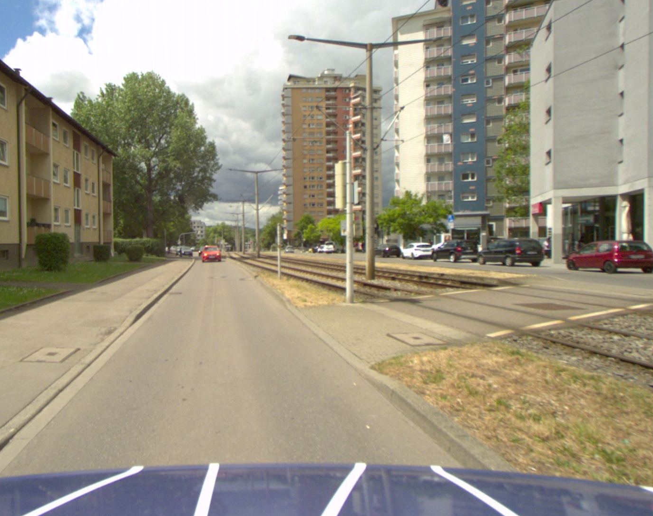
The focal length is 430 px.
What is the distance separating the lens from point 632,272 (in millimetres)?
22604

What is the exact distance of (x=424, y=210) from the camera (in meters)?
47.5

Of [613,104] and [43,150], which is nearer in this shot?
[43,150]

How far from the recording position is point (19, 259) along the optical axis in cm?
1923

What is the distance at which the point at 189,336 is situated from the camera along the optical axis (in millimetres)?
7595

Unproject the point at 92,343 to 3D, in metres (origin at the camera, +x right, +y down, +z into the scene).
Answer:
(-3.99, 1.48, 6.67)

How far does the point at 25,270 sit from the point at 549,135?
33.6 meters

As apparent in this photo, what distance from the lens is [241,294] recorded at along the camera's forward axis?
12.7m

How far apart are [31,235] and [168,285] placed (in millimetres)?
10986

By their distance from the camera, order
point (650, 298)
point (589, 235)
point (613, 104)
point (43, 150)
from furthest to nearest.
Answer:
point (589, 235), point (613, 104), point (43, 150), point (650, 298)

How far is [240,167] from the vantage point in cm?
4694

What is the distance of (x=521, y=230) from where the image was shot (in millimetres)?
68355

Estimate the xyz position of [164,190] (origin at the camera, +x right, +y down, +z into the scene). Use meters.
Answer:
(-18.08, -7.41, 44.94)

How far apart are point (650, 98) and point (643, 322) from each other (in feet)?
74.1

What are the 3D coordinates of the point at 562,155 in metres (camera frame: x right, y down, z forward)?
(13.88, -6.43, 31.65)

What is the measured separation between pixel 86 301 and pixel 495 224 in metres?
64.4

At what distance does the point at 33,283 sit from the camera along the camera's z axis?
13.9 meters

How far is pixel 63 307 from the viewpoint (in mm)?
9511

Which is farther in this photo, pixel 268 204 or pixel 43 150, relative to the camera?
pixel 268 204

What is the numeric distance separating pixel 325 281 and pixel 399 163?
204 feet

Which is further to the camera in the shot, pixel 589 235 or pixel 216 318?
pixel 589 235

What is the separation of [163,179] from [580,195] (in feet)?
122

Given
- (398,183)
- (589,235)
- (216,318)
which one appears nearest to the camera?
(216,318)
